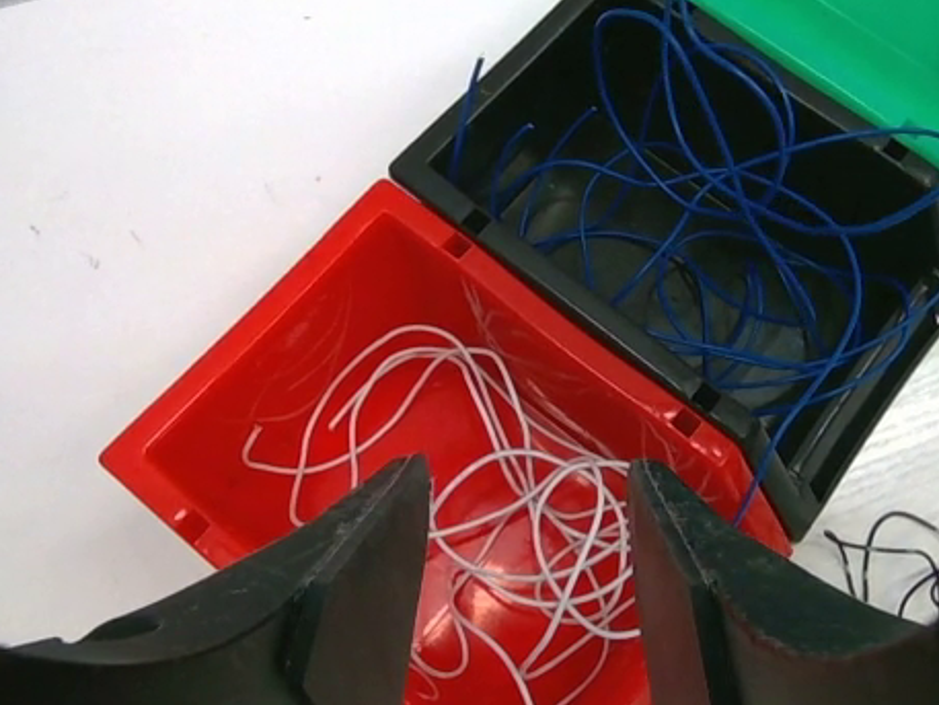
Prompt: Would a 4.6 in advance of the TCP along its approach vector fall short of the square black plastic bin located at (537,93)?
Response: yes

